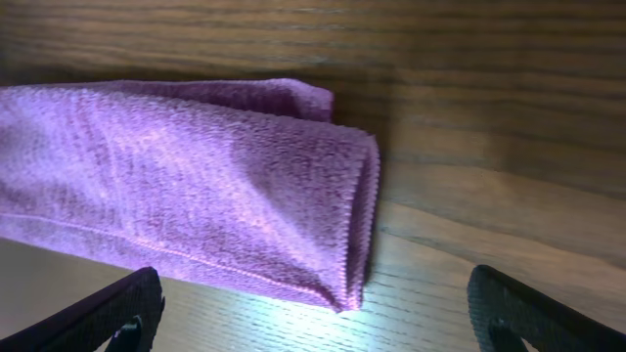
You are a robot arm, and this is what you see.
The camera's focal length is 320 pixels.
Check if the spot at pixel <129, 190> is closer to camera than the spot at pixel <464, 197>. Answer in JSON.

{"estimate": false}

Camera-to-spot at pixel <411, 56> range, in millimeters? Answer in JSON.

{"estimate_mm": 129}

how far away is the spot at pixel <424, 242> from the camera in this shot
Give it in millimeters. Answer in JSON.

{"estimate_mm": 141}

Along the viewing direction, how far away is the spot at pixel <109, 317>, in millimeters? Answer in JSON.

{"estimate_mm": 72}

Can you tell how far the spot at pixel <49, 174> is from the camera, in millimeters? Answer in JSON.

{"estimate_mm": 189}

